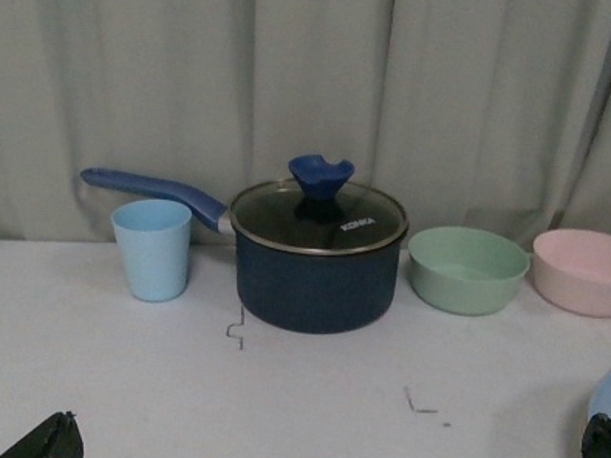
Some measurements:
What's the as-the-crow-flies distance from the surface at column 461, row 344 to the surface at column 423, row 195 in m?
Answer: ~0.176 m
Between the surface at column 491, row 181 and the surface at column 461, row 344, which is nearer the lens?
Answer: the surface at column 461, row 344
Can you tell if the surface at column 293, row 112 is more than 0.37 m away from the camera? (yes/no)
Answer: yes
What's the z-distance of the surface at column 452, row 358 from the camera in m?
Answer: ~0.558 m
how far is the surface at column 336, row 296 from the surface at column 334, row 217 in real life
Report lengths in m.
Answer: ~0.072 m
